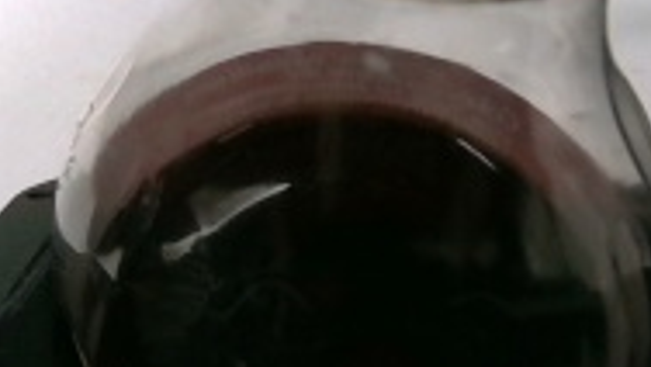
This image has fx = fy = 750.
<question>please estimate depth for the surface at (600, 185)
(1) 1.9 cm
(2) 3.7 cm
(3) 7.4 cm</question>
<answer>3</answer>
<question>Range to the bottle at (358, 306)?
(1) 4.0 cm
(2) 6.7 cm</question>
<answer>2</answer>
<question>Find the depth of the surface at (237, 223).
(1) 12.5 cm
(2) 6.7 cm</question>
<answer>2</answer>
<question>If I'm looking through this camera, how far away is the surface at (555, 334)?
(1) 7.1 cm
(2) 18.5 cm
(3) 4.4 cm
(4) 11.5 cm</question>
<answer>1</answer>
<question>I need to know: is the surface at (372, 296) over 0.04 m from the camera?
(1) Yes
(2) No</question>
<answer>1</answer>
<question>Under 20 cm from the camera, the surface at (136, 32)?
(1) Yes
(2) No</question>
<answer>2</answer>
